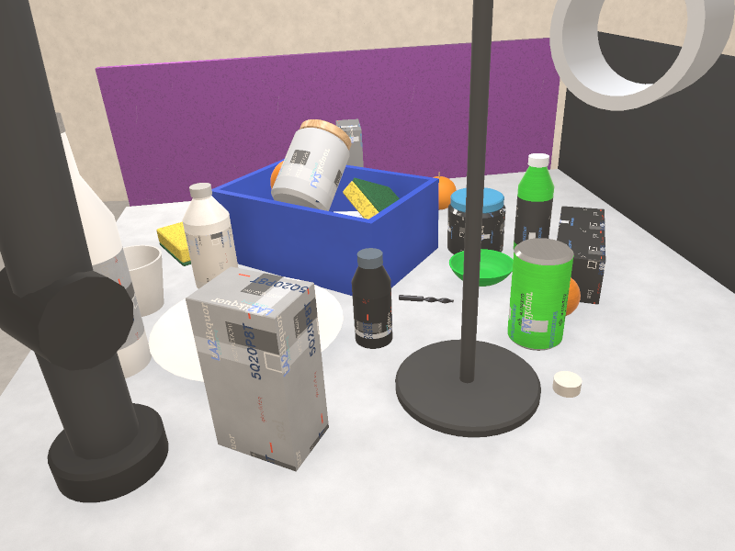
* **the surface at [332, 543] or the bowl at [488, 267] farther away:** the bowl at [488, 267]
* **the bottle at [534, 200] distance from lens:** 873 mm
* **straight-line distance the bowl at [488, 267] to the bottle at [534, 200]:** 122 mm
